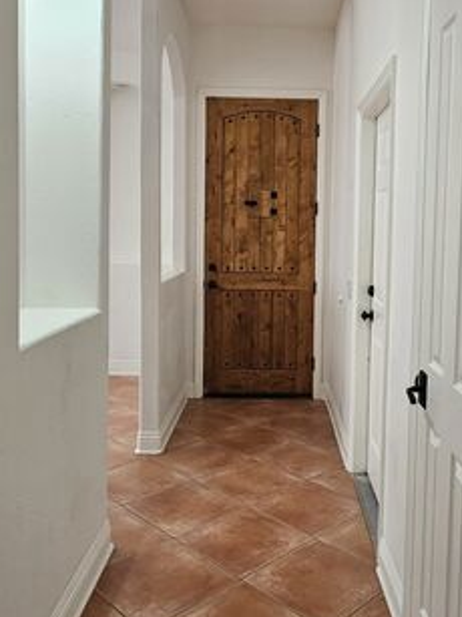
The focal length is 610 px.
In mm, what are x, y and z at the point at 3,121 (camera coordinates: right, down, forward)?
(-582, -491, 1598)

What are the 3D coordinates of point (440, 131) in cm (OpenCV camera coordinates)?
(59, -50, 161)

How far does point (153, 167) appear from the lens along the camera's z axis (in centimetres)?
368

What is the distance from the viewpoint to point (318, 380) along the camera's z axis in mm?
4995

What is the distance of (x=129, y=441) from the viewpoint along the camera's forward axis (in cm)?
409

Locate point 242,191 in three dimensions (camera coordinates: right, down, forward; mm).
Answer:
(108, -959, 4845)

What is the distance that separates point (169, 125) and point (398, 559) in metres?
3.46

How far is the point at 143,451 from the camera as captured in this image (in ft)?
12.5

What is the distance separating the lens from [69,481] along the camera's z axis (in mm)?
2177

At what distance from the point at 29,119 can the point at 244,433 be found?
2.56 metres

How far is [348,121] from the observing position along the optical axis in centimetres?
383

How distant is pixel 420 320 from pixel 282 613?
118 cm

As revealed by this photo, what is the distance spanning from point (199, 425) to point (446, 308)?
3025 millimetres

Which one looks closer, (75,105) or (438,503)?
(438,503)

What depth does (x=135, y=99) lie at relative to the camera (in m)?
5.94

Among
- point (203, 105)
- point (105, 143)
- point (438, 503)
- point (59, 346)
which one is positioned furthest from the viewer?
point (203, 105)

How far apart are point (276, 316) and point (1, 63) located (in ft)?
11.9

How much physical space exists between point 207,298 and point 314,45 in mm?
2195

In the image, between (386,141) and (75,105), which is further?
(386,141)

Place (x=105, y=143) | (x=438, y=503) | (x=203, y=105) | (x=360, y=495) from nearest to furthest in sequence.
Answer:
(x=438, y=503) → (x=105, y=143) → (x=360, y=495) → (x=203, y=105)

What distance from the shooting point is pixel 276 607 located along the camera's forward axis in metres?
2.24

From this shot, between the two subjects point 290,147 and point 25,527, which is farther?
point 290,147

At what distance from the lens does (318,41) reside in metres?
4.61
